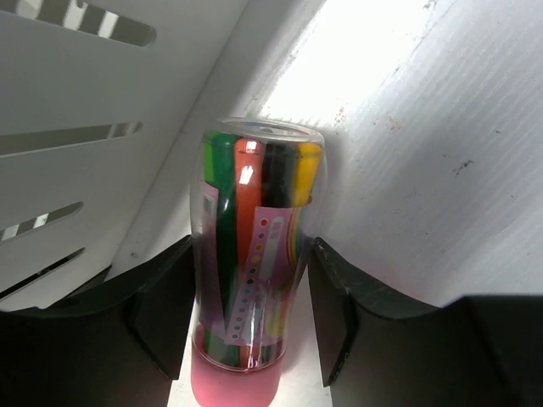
In this picture, how far from the camera is the spot at column 375, row 181? [millimeters] 136
From the spot at column 218, row 187, how far is the spot at column 499, row 229? [millimeters] 109
Need depth of the spot at column 218, row 187 from the camera. [millimeters] 109
Could you estimate how far the spot at column 499, row 229 is from the camera? [millimeters] 128
How far back from the lens is the spot at column 301, row 355? [millimeters] 169
Guess how far the spot at column 283, row 204 is from the lens. [millimeters] 110
